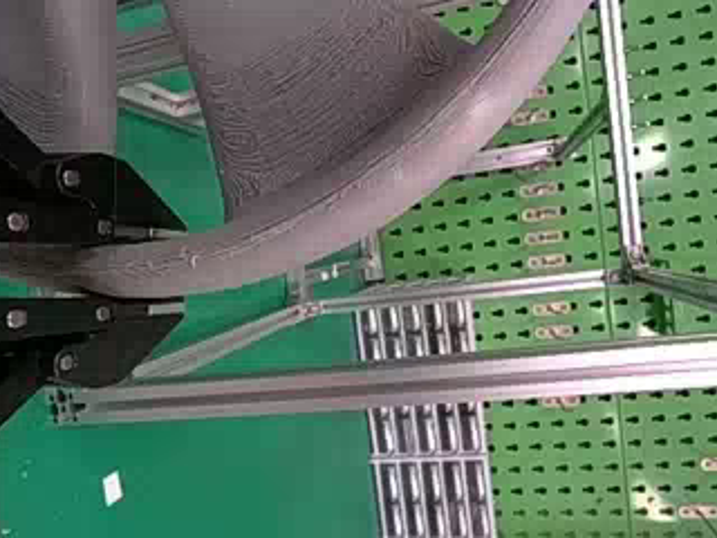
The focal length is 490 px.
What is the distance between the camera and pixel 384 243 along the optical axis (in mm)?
1069

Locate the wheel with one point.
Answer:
[310, 229]

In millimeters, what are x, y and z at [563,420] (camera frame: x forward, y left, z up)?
(1012, -440, -324)

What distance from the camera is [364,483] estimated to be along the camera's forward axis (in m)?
0.822

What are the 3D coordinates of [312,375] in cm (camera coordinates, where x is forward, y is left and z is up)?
(24.7, 2.3, -5.4)

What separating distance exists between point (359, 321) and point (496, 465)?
0.462m

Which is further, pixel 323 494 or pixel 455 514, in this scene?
pixel 455 514

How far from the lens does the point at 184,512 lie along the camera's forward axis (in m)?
0.374

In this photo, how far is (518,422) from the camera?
3.400 ft

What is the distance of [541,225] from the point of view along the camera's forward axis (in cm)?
98.5

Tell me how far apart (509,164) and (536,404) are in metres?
0.514

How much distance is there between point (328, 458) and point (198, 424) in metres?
0.316

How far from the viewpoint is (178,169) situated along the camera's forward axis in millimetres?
440

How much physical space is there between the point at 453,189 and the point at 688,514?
0.837 metres

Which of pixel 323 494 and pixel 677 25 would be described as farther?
pixel 677 25

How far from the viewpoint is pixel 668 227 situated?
3.026 ft

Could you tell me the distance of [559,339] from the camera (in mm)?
997

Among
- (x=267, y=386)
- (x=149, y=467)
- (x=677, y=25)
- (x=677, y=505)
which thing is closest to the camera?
(x=267, y=386)
